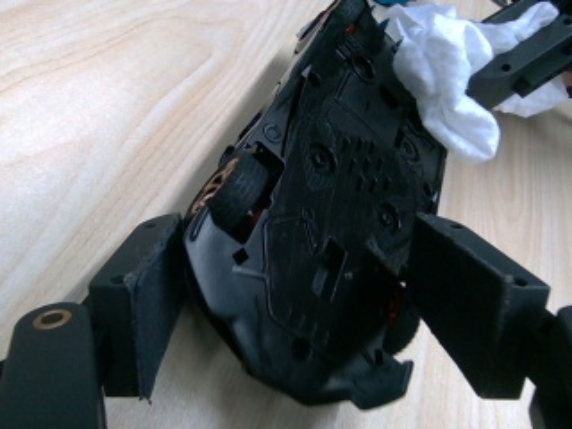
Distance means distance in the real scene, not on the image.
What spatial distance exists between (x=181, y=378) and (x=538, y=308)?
3.09 inches

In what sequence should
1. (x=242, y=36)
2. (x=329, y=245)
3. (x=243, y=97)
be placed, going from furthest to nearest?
(x=242, y=36) → (x=243, y=97) → (x=329, y=245)

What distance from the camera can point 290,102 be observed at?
0.097 meters

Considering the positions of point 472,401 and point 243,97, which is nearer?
point 472,401

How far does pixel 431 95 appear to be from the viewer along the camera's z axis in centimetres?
11.9

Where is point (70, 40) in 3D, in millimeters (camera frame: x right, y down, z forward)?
(-78, -63, 135)

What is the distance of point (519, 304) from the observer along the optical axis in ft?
0.214

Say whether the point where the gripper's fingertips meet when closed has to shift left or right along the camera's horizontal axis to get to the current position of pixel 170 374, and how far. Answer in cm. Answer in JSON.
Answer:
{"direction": "left", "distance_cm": 3.2}

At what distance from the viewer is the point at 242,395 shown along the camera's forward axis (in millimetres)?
100

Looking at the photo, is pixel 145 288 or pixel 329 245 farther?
pixel 329 245

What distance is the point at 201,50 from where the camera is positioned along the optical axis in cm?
16.1

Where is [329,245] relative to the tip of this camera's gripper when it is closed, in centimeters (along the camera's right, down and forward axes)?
(0.7, 0.0, -2.2)

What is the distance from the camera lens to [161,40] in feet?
0.508

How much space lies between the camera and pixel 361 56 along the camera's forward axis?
0.115 metres

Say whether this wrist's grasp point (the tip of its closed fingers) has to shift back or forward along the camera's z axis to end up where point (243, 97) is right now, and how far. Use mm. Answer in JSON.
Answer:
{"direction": "forward", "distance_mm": 44}

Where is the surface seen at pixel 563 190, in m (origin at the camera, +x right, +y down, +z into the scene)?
(0.162, -0.014, 0.235)

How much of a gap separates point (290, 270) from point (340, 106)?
0.153 ft

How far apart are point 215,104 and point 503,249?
0.142 metres

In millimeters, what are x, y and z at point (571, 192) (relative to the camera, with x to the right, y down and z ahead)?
(167, -13, 237)

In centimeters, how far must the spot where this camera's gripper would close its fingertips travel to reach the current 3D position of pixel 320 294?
2.8

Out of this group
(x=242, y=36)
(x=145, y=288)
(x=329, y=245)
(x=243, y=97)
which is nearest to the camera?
(x=145, y=288)

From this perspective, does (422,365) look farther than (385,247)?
Yes

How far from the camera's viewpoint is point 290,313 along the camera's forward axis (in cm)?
8.4

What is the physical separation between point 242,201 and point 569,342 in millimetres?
61

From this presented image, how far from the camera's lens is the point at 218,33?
0.173 m

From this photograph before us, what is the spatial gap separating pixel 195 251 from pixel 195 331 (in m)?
0.035

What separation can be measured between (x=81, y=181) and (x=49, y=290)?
3.4cm
